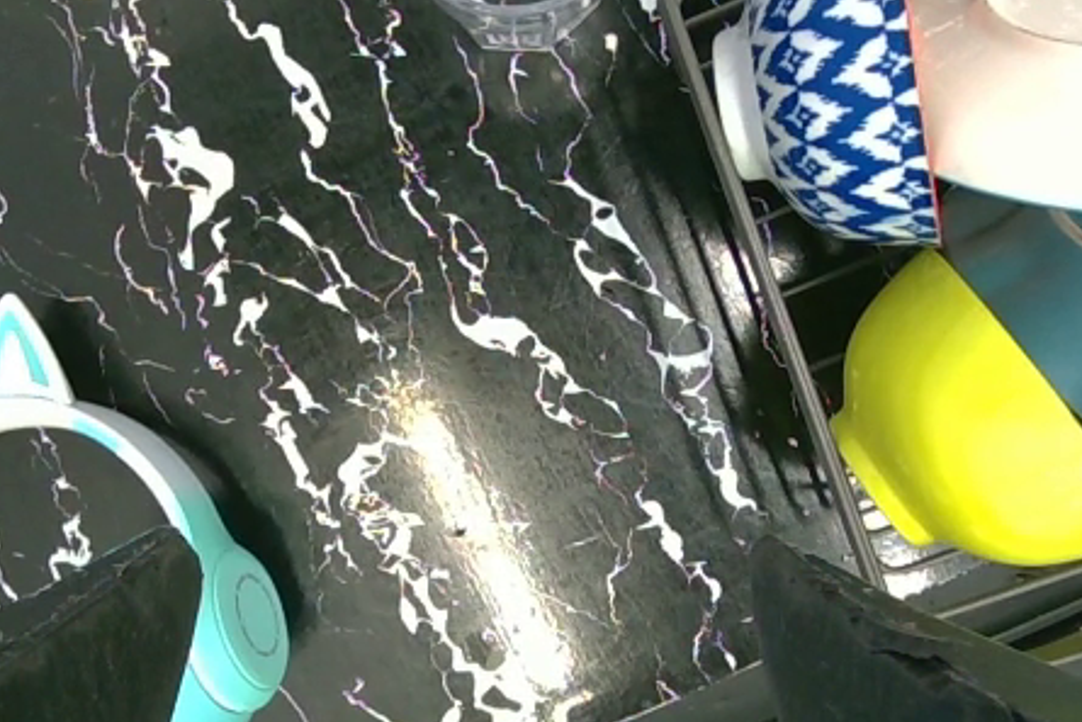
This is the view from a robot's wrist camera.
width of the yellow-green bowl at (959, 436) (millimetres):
92
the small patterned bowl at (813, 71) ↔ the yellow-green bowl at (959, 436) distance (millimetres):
111
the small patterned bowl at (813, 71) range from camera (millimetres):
257
